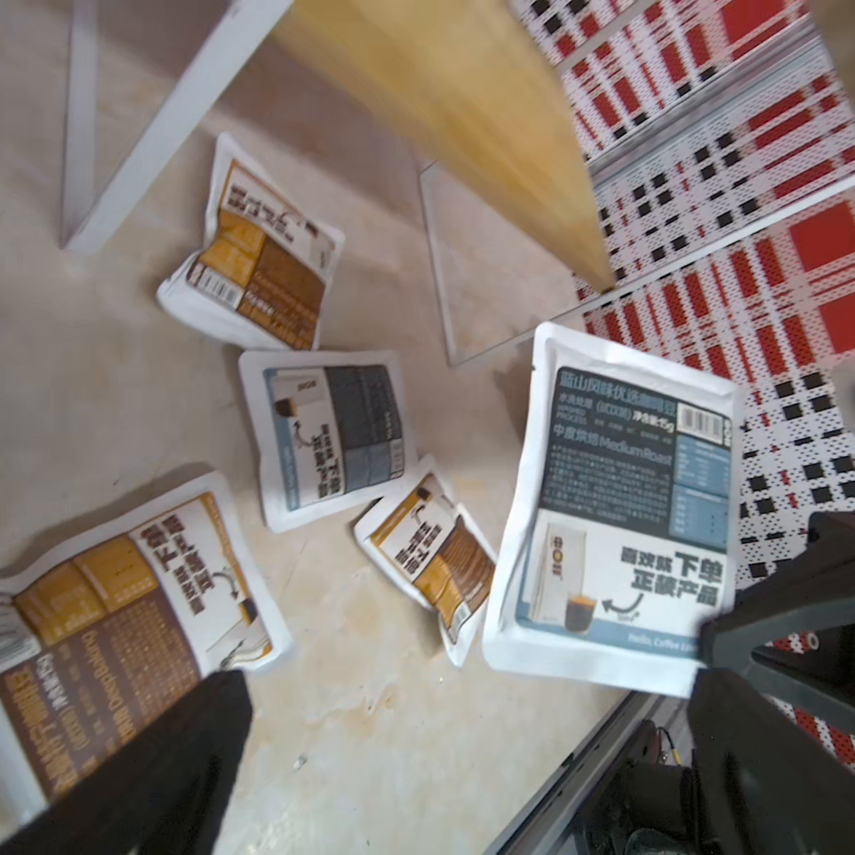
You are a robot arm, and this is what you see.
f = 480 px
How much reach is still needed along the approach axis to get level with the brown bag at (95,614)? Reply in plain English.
The brown bag at (95,614) is 6.9 centimetres ahead.
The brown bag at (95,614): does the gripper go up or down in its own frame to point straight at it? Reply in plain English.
Shift down.
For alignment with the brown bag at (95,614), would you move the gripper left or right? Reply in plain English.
The brown bag at (95,614)? left.
